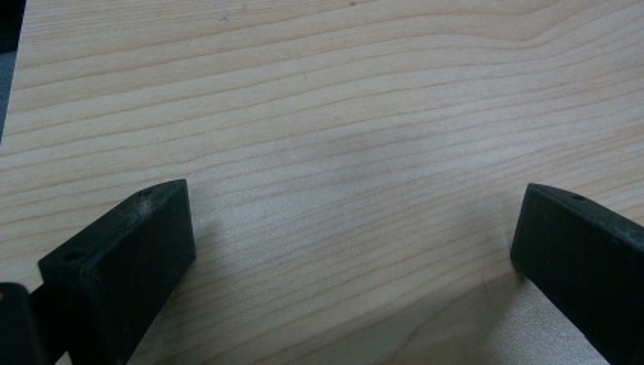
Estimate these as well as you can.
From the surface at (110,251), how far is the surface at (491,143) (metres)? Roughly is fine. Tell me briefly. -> I get 0.12 m.
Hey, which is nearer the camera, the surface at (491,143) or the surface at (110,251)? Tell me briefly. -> The surface at (110,251) is nearer.
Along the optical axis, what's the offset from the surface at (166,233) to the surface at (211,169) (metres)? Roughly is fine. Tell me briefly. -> About 0.04 m.
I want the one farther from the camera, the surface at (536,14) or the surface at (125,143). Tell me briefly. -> The surface at (536,14) is the farther one.
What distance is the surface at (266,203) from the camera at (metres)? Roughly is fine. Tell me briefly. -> That's 0.11 m.
